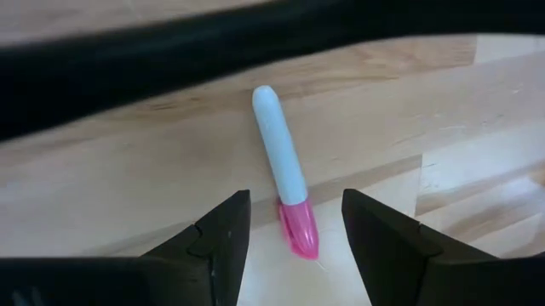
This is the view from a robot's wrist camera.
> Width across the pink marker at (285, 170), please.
Approx. 1.3 centimeters.
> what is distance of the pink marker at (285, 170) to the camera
Approx. 11.6 centimeters.
